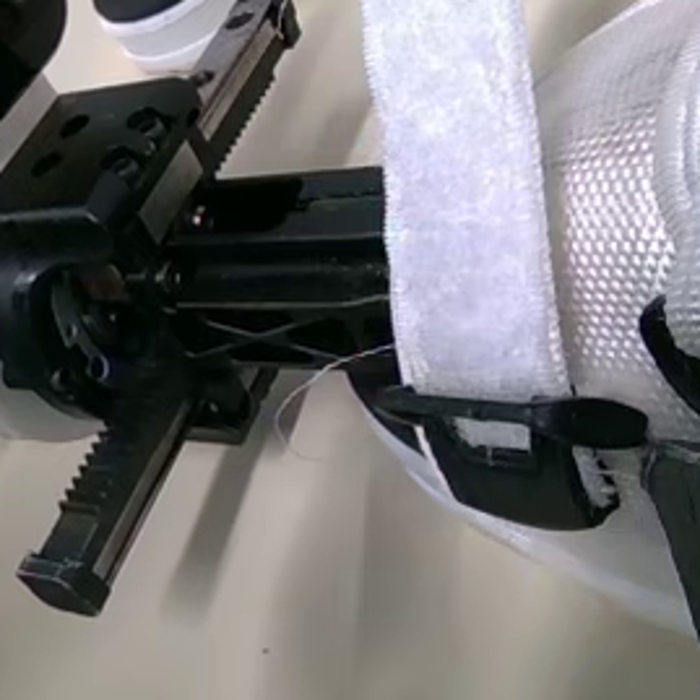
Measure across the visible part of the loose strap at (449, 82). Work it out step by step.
Physical size ~ 1.6 cm
Endpoints: (374, 95), (528, 70)
Size in pixels = sqrt((528 - 374)**2 + (95 - 70)**2) = 156 px
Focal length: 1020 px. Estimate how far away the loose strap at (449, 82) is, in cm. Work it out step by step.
Depth = focal length * physical size / size in pixels = 1020 * 1.6 / 156 = 10.5 cm
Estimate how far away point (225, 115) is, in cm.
18.5
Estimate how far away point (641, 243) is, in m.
0.10
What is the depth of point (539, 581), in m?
0.17
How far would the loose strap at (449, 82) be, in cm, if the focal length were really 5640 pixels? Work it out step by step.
Depth = focal length * physical size / size in pixels = 5640 * 1.6 / 156 = 57.8 cm
